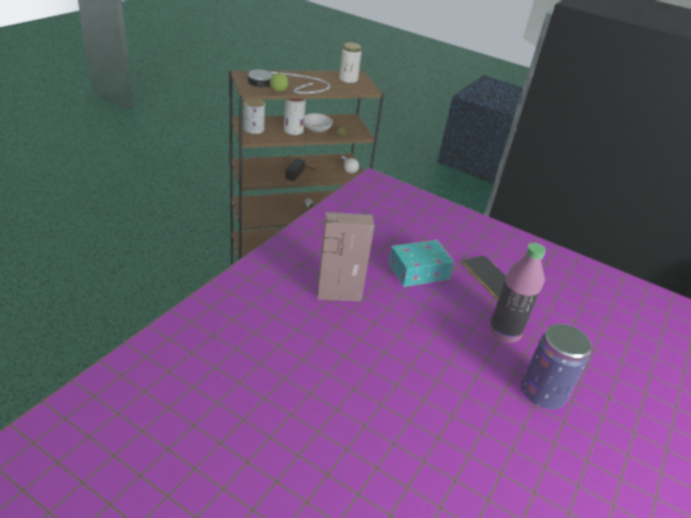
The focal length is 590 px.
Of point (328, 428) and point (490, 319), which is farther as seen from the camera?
point (490, 319)

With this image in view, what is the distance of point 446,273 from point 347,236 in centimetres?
28.7

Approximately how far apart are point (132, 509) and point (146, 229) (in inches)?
85.14

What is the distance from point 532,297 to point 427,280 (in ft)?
0.816

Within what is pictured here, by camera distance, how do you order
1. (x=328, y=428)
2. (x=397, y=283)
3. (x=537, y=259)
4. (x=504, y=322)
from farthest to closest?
(x=397, y=283) → (x=504, y=322) → (x=537, y=259) → (x=328, y=428)

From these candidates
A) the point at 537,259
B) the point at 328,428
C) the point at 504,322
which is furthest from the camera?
the point at 504,322

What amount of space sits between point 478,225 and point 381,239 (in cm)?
26.8

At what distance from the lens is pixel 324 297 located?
1.194 metres

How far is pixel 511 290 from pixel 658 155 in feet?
3.897

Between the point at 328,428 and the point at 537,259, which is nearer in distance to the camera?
the point at 328,428

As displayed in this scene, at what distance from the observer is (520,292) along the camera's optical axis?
1.085 metres

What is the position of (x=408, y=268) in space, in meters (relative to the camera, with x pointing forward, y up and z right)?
(1.232, -0.019, 0.131)

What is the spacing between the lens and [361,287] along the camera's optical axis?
1184 millimetres

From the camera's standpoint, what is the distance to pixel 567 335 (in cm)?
99.2

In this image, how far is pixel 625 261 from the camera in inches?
85.99

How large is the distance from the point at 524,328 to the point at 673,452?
1.046 ft

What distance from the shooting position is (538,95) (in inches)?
81.44

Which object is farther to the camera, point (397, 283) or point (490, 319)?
point (397, 283)

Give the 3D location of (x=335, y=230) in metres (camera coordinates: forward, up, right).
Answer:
(1.094, 0.053, -0.019)

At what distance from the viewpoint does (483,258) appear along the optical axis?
1358 millimetres

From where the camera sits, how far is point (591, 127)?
2.025 m

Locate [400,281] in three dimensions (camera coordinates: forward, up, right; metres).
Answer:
(1.271, -0.047, 0.117)

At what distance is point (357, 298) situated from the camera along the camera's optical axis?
120.1cm
